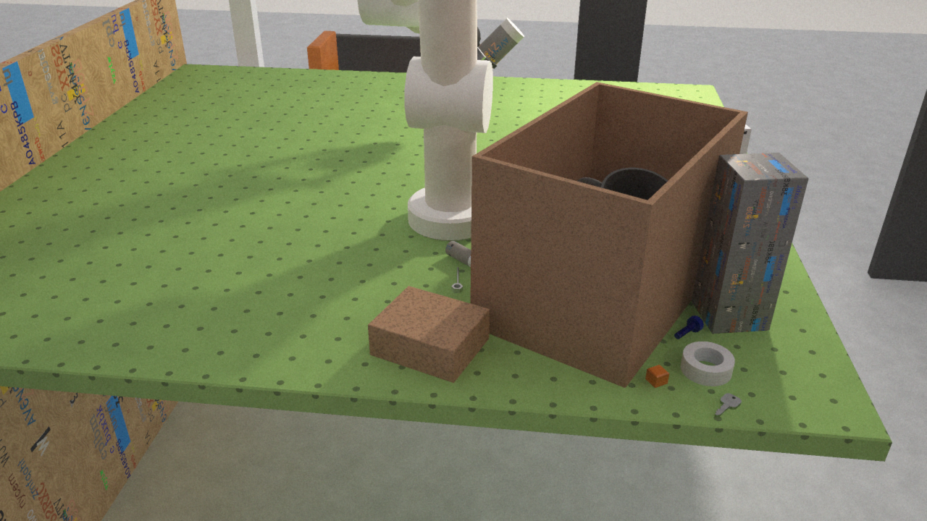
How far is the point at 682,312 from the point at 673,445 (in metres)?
0.93

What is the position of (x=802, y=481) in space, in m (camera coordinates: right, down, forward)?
(0.743, 0.484, 1.685)

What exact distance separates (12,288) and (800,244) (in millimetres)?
2335

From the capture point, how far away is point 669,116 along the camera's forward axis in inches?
38.48

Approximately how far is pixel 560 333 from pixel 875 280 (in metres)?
1.94

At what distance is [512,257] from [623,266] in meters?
0.13

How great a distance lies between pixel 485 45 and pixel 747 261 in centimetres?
67.0

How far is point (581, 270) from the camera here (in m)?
0.79

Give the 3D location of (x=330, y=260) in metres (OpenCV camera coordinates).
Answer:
(-0.182, 0.000, 1.052)

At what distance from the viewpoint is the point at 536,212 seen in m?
0.79

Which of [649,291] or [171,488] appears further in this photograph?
[171,488]

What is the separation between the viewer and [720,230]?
0.87m

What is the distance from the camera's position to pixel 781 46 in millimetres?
4637

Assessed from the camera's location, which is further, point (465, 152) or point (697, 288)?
point (465, 152)

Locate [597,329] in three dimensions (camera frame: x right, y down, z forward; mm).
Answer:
(142, 73, 813)

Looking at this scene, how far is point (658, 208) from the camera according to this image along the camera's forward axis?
733 mm

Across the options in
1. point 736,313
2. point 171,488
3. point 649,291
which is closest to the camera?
point 649,291

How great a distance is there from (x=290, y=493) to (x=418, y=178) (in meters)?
0.79

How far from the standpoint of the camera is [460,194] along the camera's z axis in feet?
3.57

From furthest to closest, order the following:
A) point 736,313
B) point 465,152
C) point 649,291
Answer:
point 465,152, point 736,313, point 649,291

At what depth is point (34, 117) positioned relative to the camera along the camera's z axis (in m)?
1.30

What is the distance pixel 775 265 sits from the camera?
86.8 cm
